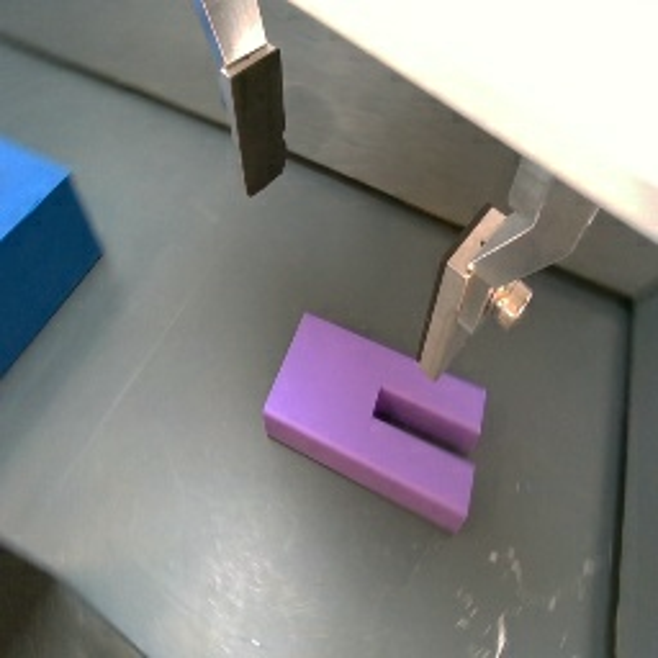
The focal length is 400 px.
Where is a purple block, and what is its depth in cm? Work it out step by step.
Pixel: (363, 409)
Edge pixels: (279, 379), (463, 458)
Size in the image = √((463 − 279)² + (458 − 379)²) = 200 px
Real size ≈ 10.0 cm
Distance from the camera = focal length × real size ÷ size in the image = 400 × 10.0 ÷ 200 = 20.0 cm
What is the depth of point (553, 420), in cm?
21.7
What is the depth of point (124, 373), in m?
0.23
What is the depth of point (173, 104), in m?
0.35
